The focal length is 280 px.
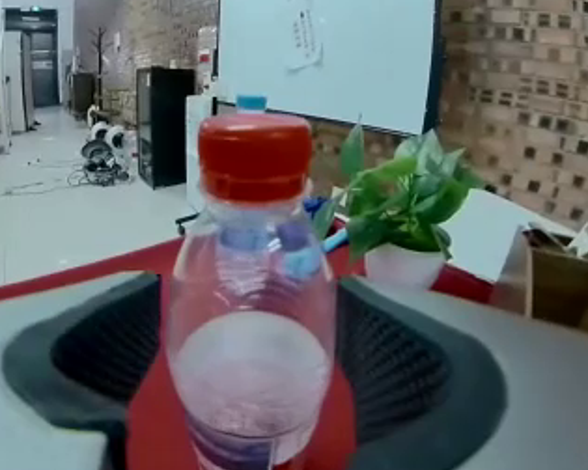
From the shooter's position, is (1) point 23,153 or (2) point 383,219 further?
(1) point 23,153

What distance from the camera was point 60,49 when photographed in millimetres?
3452

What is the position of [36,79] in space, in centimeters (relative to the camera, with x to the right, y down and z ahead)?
(-503.8, -266.4, 348.3)

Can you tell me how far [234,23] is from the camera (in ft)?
3.883

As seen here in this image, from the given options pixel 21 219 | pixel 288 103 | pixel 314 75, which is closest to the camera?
pixel 314 75

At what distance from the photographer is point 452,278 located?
42.4cm

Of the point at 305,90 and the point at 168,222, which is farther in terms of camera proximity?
the point at 168,222

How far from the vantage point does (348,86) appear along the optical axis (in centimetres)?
97.1

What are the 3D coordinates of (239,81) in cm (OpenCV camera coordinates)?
(-27.9, -81.2, 132.2)

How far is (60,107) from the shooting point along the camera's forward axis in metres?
4.155

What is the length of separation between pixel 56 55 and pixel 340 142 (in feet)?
19.575

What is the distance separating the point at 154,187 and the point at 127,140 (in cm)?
75.4

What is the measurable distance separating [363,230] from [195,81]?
8.051 feet

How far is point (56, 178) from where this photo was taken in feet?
7.286

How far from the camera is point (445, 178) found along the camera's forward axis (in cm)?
28.2

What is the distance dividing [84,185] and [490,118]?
3038 mm

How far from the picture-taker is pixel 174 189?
2.411 metres

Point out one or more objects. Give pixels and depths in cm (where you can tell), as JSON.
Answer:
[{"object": "red-capped bottle", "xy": [249, 317]}, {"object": "potted plant", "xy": [404, 206], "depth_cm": 30.6}]
